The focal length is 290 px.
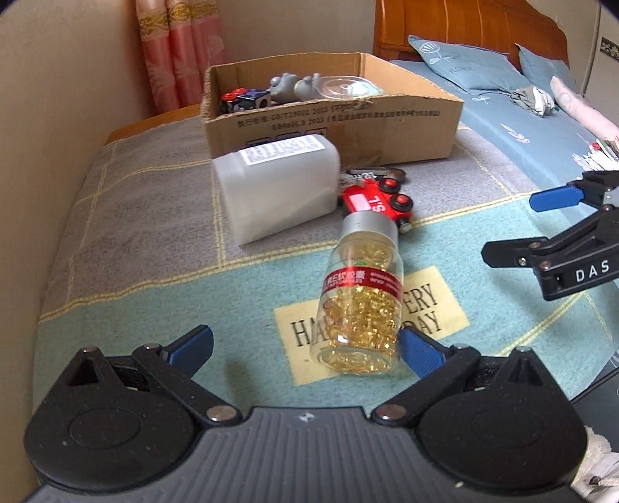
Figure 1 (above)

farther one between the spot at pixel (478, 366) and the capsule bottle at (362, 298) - The capsule bottle at (362, 298).
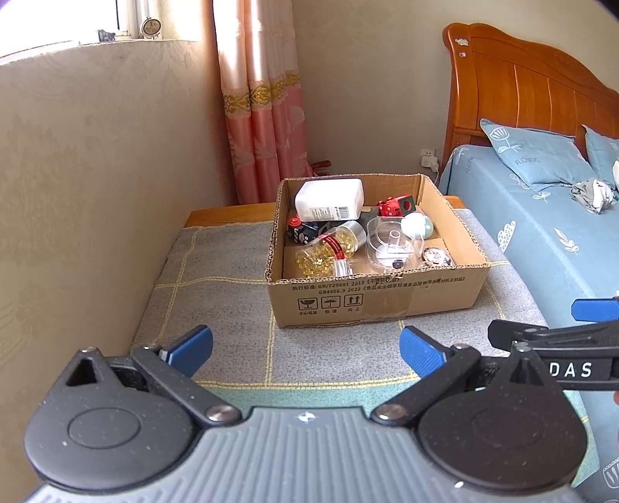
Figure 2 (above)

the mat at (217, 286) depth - 385mm.
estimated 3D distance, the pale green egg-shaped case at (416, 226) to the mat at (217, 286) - 303mm.
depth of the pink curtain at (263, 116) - 650mm.
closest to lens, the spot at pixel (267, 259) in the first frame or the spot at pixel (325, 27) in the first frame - The spot at pixel (267, 259) in the first frame.
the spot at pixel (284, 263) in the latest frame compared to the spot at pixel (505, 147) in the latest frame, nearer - The spot at pixel (284, 263) in the latest frame.
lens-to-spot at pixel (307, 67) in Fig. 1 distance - 386mm.
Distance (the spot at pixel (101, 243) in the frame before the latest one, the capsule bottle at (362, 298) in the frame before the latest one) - 233mm.
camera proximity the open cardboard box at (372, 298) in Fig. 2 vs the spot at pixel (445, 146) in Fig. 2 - The open cardboard box at (372, 298) in Fig. 2.
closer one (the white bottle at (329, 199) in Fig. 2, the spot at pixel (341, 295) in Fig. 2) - The spot at pixel (341, 295) in Fig. 2.
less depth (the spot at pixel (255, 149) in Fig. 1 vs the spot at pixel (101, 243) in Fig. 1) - The spot at pixel (255, 149) in Fig. 1.
